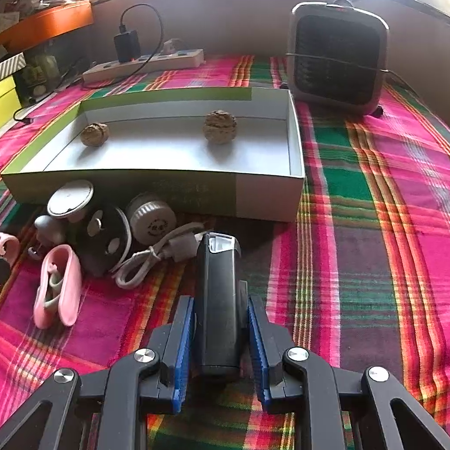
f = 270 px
To slide the ribbed grey cap at (152,217) toward the round white lid, which way do I push it, left or right, from the camera's view? Left
If a sheet were pulled sideways across the picture so it covered the ribbed grey cap at (152,217) before the round white lid, which side would it come from, right or left? Right
